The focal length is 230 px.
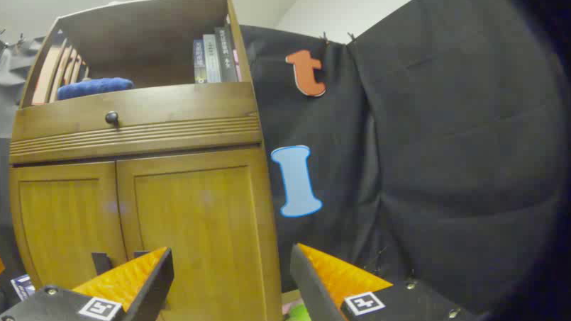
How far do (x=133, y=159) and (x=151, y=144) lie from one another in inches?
1.77

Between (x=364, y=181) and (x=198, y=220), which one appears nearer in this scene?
(x=198, y=220)

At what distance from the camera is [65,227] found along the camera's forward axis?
0.24 m

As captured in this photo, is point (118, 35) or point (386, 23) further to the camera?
point (386, 23)

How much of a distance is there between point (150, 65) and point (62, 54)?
0.40 m

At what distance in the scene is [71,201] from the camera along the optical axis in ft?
0.84

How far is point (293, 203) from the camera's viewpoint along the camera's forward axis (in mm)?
850

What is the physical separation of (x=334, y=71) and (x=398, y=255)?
1.10m

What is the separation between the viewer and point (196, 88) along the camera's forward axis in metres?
0.40

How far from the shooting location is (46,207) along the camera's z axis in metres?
0.23

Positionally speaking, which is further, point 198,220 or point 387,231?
point 387,231

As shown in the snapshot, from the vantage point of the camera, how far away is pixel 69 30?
36.9 cm

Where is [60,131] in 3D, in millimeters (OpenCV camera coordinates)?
(-409, -62, 262)

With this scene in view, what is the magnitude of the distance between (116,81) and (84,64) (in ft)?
1.79

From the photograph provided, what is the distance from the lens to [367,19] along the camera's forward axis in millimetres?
1153

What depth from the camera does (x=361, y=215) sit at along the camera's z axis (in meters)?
0.97

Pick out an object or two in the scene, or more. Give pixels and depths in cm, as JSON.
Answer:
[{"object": "cabinet", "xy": [135, 122], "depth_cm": 33.4}]

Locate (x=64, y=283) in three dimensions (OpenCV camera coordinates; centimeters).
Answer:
(-39.2, 28.5, 20.9)
